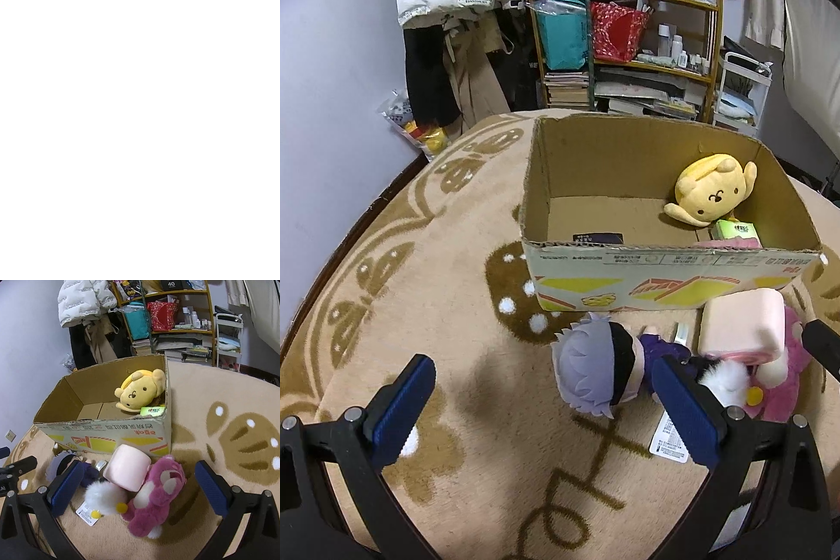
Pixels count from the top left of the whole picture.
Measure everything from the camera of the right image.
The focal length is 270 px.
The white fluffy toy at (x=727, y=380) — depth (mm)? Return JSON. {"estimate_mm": 163}
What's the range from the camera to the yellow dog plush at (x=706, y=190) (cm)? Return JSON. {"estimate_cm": 22.4}
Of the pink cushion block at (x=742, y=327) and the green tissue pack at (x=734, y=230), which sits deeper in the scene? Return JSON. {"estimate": "green tissue pack"}
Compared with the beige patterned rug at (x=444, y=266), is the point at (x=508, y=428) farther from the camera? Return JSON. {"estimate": false}
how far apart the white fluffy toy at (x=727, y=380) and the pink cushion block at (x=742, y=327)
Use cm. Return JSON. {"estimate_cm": 4.3}
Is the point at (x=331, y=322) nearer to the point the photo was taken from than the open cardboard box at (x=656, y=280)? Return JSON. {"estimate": false}
